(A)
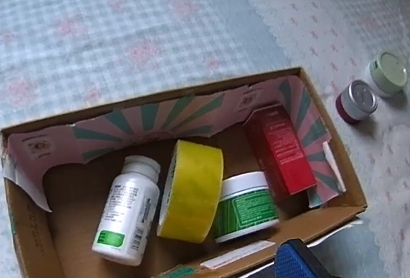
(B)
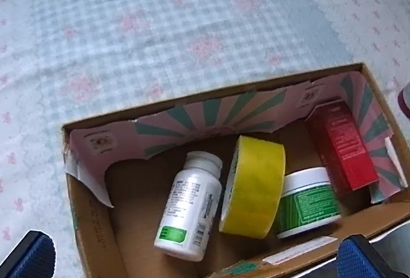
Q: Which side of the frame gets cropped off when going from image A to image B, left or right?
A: Right.
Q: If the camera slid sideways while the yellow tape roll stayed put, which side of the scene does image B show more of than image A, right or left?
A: Left.
